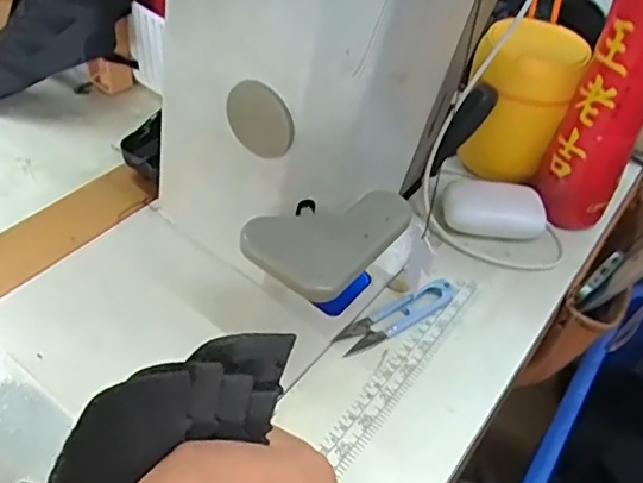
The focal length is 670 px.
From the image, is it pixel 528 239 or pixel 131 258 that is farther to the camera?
pixel 528 239

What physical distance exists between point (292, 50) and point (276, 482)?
0.734 ft

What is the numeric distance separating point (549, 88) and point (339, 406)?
29.5 cm

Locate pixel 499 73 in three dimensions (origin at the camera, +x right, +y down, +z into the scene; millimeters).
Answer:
(141, -133, 527)

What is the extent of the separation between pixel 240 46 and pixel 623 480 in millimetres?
524

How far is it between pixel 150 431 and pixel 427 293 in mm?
322

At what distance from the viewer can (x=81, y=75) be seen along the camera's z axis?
0.68 meters

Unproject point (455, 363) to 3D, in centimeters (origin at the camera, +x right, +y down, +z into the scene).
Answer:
(9.1, 8.2, 45.0)

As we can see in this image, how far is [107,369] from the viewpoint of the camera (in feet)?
1.33

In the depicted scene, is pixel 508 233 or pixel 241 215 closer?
pixel 241 215

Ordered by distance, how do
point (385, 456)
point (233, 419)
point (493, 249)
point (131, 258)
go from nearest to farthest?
point (233, 419)
point (385, 456)
point (131, 258)
point (493, 249)

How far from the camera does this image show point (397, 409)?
0.42m

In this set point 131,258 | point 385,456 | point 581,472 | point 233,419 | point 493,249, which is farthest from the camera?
point 581,472

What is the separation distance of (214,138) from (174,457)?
0.25 meters

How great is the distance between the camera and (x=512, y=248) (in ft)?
1.75

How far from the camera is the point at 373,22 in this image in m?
0.33

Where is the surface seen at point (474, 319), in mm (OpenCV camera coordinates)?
(111, 56, 481)

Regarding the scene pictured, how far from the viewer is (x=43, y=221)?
479 millimetres

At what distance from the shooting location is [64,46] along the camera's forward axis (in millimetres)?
574

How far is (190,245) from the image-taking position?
47.9 cm

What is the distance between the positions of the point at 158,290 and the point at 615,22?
362 millimetres

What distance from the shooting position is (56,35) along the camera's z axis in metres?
0.57
